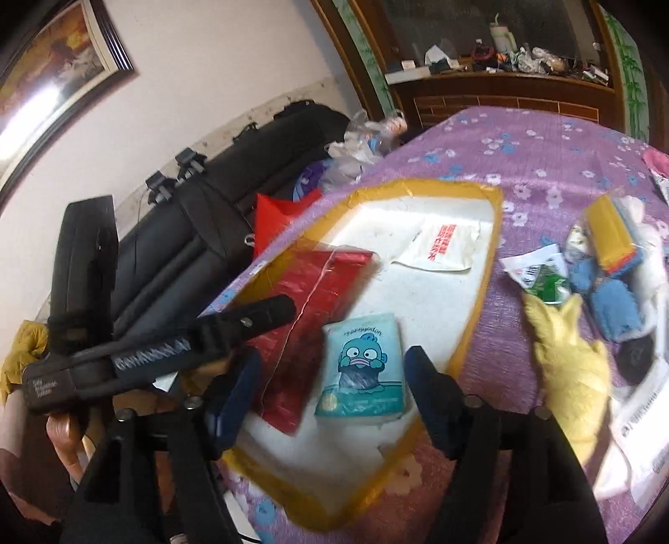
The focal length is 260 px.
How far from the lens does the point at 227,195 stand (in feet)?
3.322

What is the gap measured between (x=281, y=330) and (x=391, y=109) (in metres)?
1.722

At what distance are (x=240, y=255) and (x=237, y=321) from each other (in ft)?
3.155

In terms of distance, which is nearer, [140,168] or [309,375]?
[309,375]

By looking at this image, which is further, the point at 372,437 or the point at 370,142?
the point at 370,142

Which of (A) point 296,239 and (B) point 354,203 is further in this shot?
(B) point 354,203

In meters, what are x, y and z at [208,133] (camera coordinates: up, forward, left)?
(0.766, 1.056, 0.649)

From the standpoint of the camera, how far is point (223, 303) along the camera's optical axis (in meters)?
0.305

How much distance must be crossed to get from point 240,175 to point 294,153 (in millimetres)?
295

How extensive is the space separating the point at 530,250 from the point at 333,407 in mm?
218

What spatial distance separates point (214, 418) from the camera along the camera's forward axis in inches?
2.67

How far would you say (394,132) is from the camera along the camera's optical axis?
1.023m

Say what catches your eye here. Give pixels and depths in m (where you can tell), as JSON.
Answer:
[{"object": "cartoon fish", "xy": [364, 368], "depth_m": 0.151}, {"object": "red foil pack", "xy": [318, 301], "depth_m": 0.211}, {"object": "yellow-and-blue sponge", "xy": [611, 239]}, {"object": "green-and-white packet", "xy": [544, 280], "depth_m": 0.137}, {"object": "yellow plush", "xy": [573, 377]}]

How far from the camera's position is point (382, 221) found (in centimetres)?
29.9

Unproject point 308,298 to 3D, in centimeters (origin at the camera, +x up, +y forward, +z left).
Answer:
(-1.4, 21.7, 2.1)

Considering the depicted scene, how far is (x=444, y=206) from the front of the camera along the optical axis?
0.252 meters

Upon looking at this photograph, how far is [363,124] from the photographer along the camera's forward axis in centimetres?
114.9

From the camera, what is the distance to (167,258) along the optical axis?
0.898 meters
